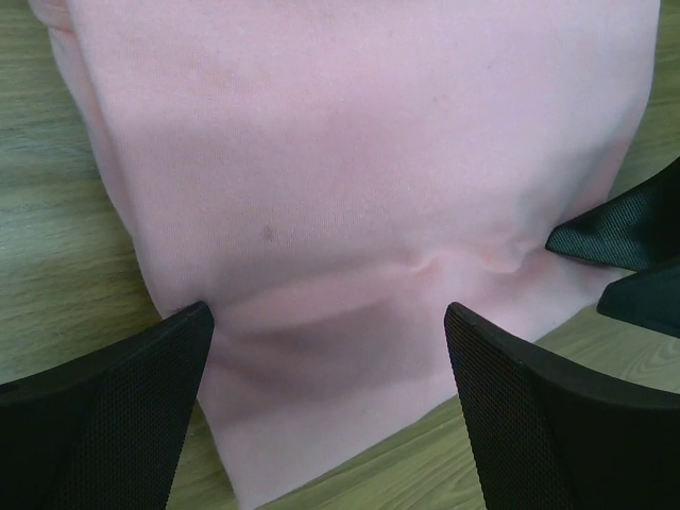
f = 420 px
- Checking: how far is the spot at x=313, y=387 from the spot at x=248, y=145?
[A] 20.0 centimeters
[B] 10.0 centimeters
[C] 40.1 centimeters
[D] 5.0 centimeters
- [B]
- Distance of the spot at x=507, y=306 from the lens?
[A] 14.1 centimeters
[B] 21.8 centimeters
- [B]
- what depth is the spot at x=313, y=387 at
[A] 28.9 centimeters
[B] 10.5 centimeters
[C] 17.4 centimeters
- [C]
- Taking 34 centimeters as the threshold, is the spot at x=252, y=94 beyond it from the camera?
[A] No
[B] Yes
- [A]
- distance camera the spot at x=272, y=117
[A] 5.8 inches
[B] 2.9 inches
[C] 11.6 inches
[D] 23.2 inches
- [A]
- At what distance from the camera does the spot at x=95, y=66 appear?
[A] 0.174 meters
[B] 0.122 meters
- [B]
